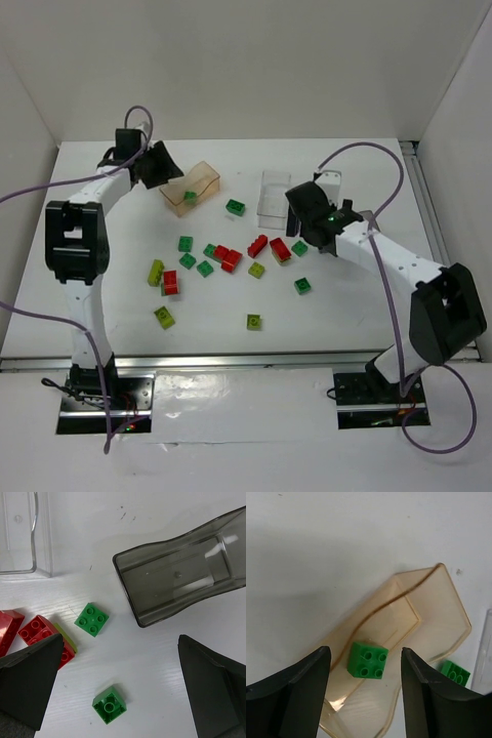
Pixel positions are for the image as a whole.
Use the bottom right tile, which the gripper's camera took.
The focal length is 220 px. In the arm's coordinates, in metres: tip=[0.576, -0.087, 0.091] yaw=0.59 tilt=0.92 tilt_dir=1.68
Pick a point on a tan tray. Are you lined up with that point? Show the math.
Tan tray: pixel (446, 612)
Going straight down, the gripper lands at: (325, 638)
Error right in the image ≈ 0.164 m
Error up in the image ≈ 0.024 m
Image right, in the arm's axes = (cos(yaw), sin(yaw)) = (cos(0.59), sin(0.59)) = (0.831, 0.556)
Image up, in the arm's axes = (-sin(yaw), cos(yaw)) = (-0.556, 0.831)
Move = error right × image right + error up × image up = 0.164 × (0.831, 0.556) + 0.024 × (-0.556, 0.831) = (0.123, 0.111) m
Target = tip + move = (0.576, -0.087) + (0.123, 0.111) = (0.699, 0.024) m
Length of the move = √(0.123² + 0.111²) = 0.166 m
Lined up (within 0.02 m)? 0.166 ≥ 0.02, so no
